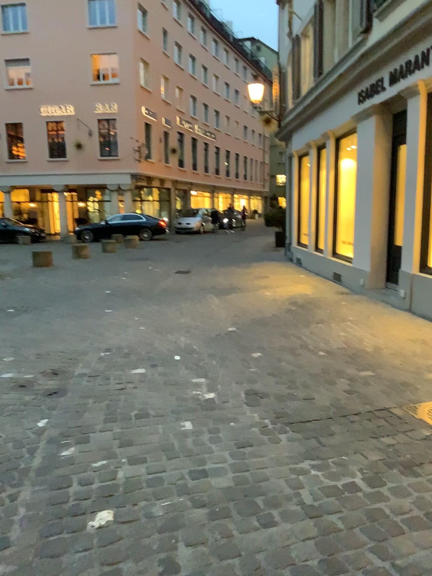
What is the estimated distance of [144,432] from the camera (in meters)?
2.84

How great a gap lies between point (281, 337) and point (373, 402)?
173 cm

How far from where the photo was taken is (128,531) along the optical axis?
6.46 ft

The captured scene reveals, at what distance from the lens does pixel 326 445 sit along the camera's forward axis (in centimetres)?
261

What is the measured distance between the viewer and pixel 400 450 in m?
2.52

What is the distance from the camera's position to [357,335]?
4.75m

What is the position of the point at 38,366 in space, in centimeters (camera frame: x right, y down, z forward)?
(-153, 73, 411)

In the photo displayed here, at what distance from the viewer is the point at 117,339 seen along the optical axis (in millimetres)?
4914

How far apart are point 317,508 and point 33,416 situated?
194cm

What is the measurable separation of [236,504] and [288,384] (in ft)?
4.97

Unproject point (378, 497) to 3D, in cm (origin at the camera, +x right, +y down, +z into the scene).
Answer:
(73, 96, 212)

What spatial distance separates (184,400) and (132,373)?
2.44 feet

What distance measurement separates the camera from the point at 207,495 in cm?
219

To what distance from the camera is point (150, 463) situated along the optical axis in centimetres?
248

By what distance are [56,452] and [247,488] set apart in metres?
1.10

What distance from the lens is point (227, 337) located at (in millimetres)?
4926

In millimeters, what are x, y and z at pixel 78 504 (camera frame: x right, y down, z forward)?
(-617, 1006, 2154)
